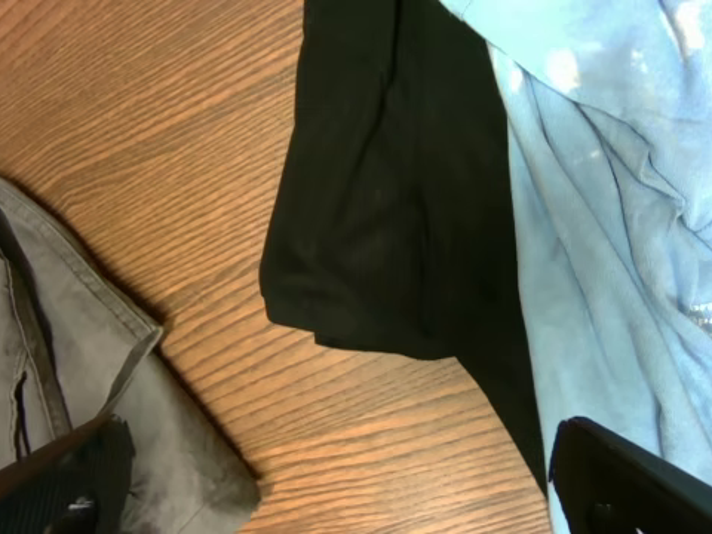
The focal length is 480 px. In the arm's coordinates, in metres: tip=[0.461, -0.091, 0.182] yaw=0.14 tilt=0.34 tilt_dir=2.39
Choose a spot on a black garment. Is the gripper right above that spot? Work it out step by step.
Black garment: at (390, 264)
Going straight down, the gripper lands at: (411, 279)
Offset right in the picture ~ -0.011 m
Offset up in the picture ~ 0.008 m
Picture right, in the arm's axes = (cos(yaw), sin(yaw)) = (cos(0.14), sin(0.14)) = (0.990, 0.140)
Picture up, in the arm's axes = (-sin(yaw), cos(yaw)) = (-0.140, 0.990)
Move = offset right * picture right + offset up * picture up = -0.011 * (0.990, 0.140) + 0.008 * (-0.140, 0.990) = (-0.012, 0.006) m
Goal = tip + move = (0.461, -0.091) + (-0.012, 0.006) = (0.449, -0.085) m
Length of the move = sqrt((-0.012)**2 + 0.006**2) = 0.013 m
Lined up (within 0.02 m)? 0.013 < 0.02, so yes
